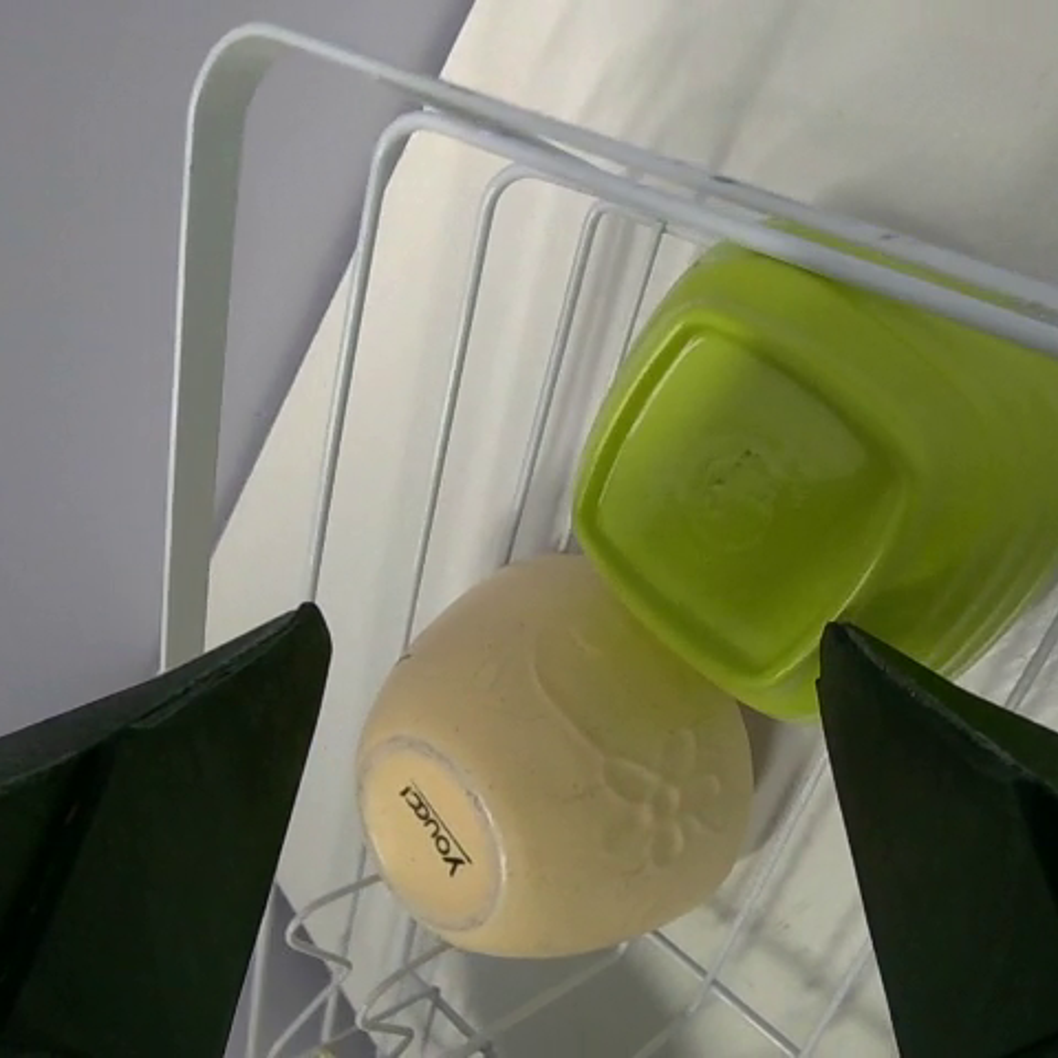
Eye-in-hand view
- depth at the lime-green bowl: 0.147 m
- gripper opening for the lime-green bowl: 0.090 m
